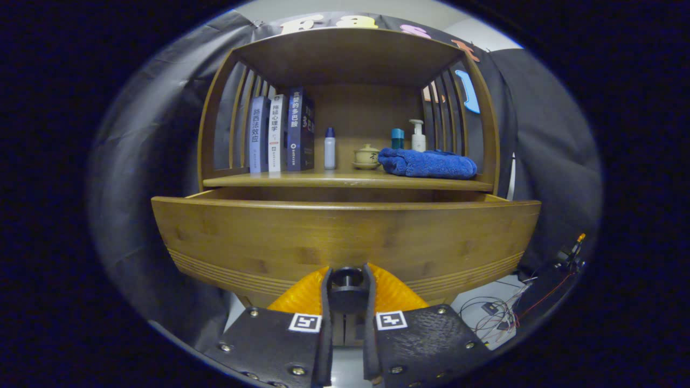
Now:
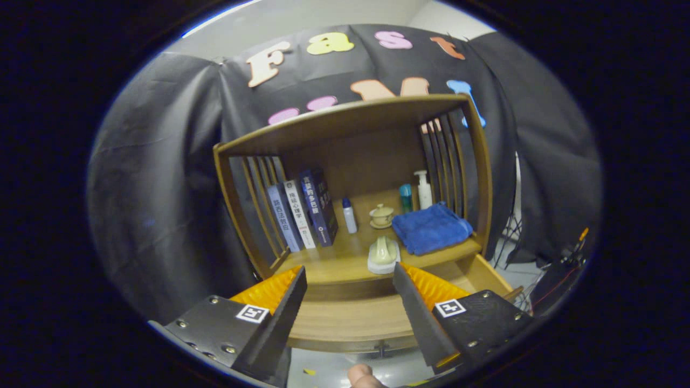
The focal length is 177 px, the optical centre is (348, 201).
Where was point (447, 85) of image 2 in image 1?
[457, 71]
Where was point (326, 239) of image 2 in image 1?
[296, 161]
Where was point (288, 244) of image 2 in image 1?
[249, 161]
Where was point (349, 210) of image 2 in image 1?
[331, 140]
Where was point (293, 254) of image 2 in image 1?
[251, 173]
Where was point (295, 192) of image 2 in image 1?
[280, 105]
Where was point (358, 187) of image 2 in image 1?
[347, 129]
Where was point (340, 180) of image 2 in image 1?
[330, 118]
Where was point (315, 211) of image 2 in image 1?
[293, 124]
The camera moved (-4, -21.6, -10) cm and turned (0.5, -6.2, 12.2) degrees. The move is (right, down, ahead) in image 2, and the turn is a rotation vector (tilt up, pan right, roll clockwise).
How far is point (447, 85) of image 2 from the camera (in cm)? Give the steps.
Same point in image 1: (457, 71)
Lens distortion: too large to triangulate
Depth by eye: about 55.2 cm
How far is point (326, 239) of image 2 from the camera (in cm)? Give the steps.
Same point in image 1: (296, 161)
Lens distortion: too large to triangulate
Depth by eye: about 52.7 cm
